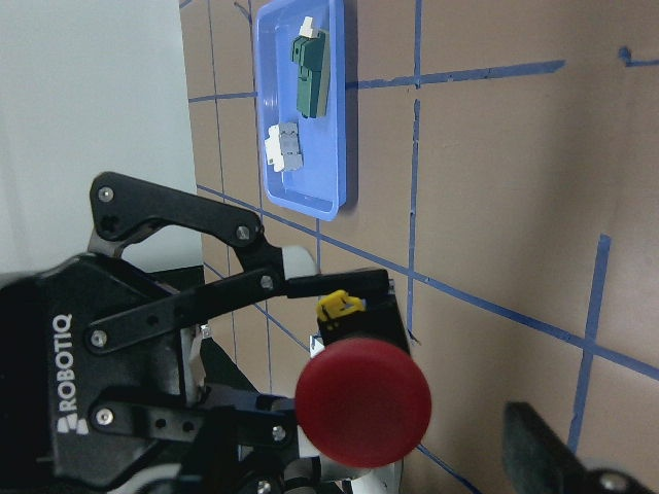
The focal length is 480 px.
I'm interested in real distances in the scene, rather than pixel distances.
What distance is there between pixel column 309, row 149 and pixel column 574, row 220? approximately 471 mm
What distance is there between pixel column 353, row 256 and pixel column 599, row 384? approximately 385 mm
What distance is there between pixel column 255, row 403 and pixel column 386, row 37? approximately 523 mm
From this vantage point, how far off is pixel column 386, row 37? approximately 585 mm
